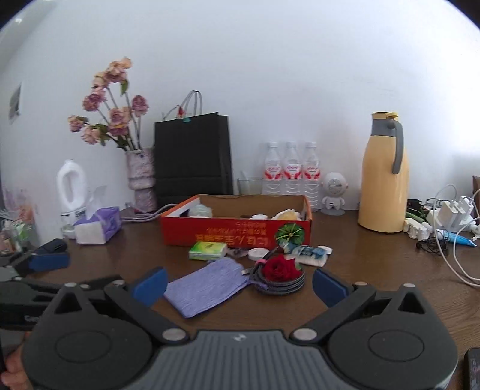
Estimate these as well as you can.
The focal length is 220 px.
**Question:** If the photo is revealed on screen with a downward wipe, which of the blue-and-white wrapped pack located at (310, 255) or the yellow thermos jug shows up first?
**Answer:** the yellow thermos jug

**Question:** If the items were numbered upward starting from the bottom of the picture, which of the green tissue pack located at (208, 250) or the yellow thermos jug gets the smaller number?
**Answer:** the green tissue pack

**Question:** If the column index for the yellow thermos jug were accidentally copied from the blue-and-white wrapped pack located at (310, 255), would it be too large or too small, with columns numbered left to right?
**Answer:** too small

